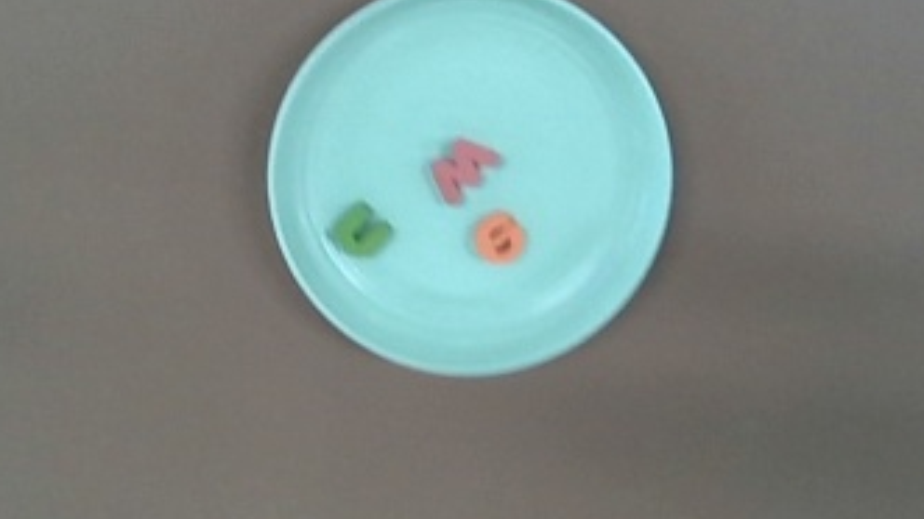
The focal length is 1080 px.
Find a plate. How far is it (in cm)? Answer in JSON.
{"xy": [467, 99], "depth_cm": 54.2}
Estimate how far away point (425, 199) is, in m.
0.554
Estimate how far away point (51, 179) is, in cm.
55.6
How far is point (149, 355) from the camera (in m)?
0.579
